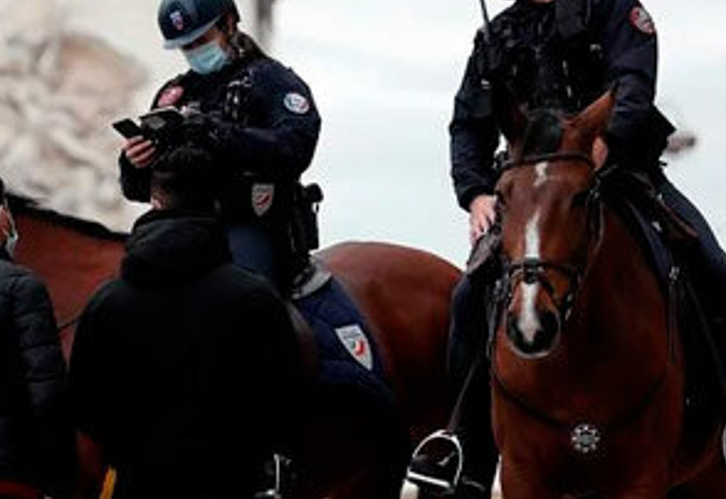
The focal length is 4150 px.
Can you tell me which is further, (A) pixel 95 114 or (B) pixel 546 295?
(A) pixel 95 114

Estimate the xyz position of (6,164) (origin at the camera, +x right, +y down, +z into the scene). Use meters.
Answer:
(-5.50, -1.31, 63.82)

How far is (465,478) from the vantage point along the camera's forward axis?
46.0ft

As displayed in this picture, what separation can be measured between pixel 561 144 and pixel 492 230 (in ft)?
1.95

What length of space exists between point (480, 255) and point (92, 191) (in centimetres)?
5116

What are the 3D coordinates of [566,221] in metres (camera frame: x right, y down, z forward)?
(0.64, -0.09, 13.11)

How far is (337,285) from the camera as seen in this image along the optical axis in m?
14.4

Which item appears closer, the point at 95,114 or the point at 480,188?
the point at 480,188

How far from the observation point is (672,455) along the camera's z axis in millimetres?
13785

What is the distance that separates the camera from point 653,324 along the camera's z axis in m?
13.6

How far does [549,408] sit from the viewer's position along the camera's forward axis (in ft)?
44.2

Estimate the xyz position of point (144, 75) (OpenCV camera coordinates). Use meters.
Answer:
(-3.37, -2.69, 63.98)

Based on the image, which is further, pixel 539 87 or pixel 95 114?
pixel 95 114

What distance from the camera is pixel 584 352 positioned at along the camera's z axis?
43.9 feet

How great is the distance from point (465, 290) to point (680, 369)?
0.78m

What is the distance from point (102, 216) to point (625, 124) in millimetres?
51347

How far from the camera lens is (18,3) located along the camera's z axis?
6408cm

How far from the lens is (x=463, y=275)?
46.9ft

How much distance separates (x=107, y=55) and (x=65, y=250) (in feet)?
164

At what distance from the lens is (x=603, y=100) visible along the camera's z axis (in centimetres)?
1337

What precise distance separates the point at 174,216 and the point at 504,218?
1129 mm
